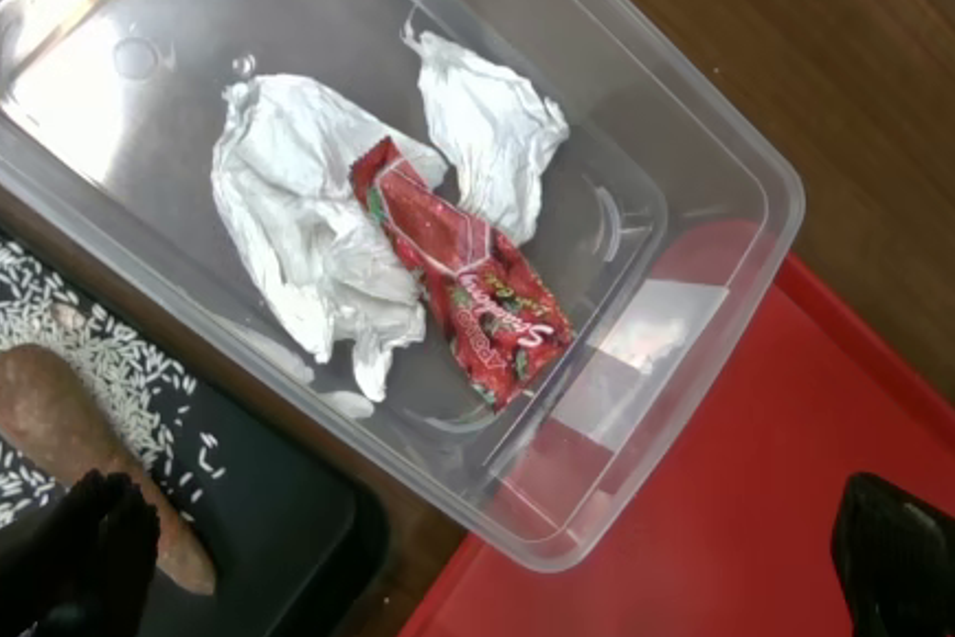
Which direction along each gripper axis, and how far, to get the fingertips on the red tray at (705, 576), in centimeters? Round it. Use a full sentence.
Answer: The move that takes the tool tip to the red tray at (705, 576), in its own frame, is 11 centimetres right, 25 centimetres down and 20 centimetres forward.
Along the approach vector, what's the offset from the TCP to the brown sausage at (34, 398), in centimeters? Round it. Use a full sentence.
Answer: The forward distance from the fingertips along the approach axis to the brown sausage at (34, 398) is 14 centimetres.
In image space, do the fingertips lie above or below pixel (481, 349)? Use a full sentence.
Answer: In the 2D image, the fingertips are below pixel (481, 349).
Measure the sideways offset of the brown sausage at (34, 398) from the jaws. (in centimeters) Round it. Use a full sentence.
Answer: With respect to the gripper tips, the lateral displacement of the brown sausage at (34, 398) is 17 centimetres left.
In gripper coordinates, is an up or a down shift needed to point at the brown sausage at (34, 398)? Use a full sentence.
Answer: To aim directly at the brown sausage at (34, 398), the end effector must shift, in its own frame, down.
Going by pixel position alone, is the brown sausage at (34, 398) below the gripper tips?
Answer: No.
